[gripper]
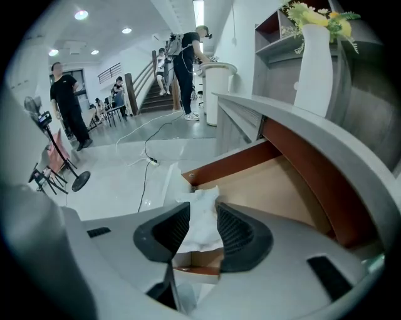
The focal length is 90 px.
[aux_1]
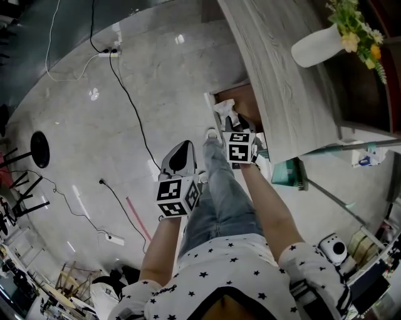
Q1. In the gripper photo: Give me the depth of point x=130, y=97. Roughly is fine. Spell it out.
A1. two hundred eleven centimetres

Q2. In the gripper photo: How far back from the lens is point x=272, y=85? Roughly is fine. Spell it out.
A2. forty-eight centimetres

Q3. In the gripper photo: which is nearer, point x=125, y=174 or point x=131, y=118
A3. point x=125, y=174

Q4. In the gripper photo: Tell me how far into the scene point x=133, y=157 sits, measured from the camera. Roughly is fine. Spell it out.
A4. one hundred thirteen centimetres

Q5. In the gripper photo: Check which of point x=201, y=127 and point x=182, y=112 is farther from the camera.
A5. point x=182, y=112

